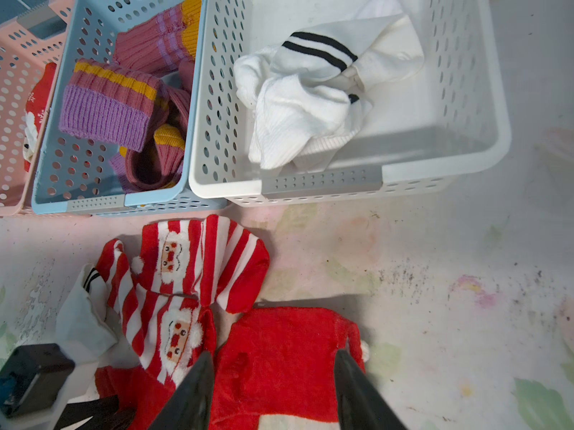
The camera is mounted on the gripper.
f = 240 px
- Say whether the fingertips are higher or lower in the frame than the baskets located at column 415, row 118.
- Lower.
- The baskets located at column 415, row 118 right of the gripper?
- Yes.
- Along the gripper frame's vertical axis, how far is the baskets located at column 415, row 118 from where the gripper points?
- Up 2.7 in.
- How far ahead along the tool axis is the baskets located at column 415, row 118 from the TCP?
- 7.3 in.
